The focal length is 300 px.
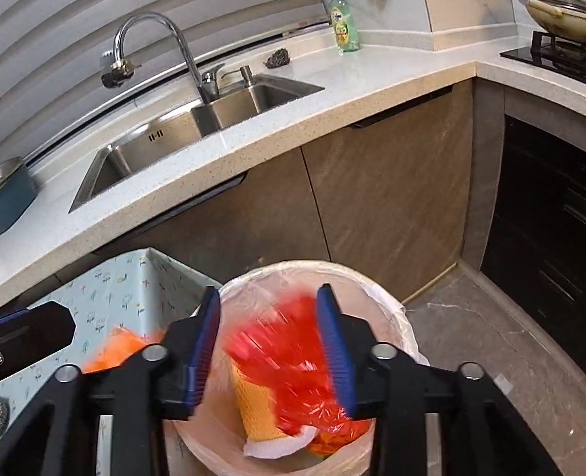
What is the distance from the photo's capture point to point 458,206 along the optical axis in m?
0.82

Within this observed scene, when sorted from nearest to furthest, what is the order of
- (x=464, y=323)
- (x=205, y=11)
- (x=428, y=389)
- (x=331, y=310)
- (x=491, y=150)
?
(x=428, y=389)
(x=331, y=310)
(x=491, y=150)
(x=205, y=11)
(x=464, y=323)

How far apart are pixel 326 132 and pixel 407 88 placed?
19.9 centimetres

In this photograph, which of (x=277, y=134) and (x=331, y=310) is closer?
(x=331, y=310)

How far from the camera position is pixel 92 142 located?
78.1 cm

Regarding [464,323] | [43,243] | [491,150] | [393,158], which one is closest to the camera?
[43,243]

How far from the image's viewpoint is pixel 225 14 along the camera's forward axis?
30.93 inches

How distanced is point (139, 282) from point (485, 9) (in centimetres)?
118.5

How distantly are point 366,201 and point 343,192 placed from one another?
0.07m

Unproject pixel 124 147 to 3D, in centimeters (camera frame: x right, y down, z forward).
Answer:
(-49.9, -26.7, 77.6)

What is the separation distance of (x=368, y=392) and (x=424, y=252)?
882mm

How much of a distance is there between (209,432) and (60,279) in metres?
0.39

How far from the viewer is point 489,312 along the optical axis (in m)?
0.90

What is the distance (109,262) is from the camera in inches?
16.78

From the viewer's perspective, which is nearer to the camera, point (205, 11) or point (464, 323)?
point (205, 11)

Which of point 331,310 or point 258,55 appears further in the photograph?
point 258,55

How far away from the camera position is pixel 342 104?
469mm

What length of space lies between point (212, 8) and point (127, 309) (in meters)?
0.94

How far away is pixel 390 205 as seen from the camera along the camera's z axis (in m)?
0.68

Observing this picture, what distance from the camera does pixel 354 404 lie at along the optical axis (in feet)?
0.22

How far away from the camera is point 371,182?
0.61 m

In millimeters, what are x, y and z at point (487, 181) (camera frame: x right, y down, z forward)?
(559, -150, 727)

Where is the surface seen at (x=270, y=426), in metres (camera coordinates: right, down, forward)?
(-0.022, 0.218, 0.301)
